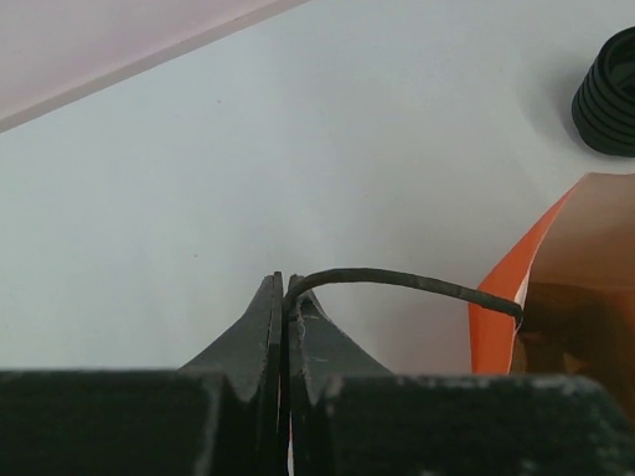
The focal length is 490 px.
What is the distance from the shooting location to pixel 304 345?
9.1 cm

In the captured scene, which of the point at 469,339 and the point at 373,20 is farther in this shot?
the point at 373,20

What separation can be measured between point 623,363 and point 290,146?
0.333 meters

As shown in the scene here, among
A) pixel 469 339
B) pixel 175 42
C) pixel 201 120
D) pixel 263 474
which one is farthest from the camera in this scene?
pixel 175 42

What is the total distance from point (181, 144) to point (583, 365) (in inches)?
16.40

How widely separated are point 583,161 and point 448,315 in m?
0.189

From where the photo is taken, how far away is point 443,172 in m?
0.458

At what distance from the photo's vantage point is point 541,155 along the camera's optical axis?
1.485ft

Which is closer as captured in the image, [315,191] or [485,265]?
[485,265]

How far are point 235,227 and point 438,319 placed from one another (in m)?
0.204

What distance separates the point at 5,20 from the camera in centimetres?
45.7

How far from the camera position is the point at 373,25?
52.3 centimetres

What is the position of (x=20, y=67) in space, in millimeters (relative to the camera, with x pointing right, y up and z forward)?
(-327, 188, 508)

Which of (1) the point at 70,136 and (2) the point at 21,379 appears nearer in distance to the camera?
(2) the point at 21,379

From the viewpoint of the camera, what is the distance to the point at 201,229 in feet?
1.534

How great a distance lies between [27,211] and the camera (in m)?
0.499

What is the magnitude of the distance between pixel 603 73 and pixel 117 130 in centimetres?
46.5

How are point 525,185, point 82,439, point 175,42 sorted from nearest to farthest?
1. point 82,439
2. point 525,185
3. point 175,42

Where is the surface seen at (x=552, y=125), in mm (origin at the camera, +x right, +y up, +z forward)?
(219, 105, 461)

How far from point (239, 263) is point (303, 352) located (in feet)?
1.221

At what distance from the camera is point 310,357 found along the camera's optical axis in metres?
0.085

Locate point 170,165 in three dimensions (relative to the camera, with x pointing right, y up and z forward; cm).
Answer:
(-15.3, 7.6, 49.6)

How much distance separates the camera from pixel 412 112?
48.3 centimetres
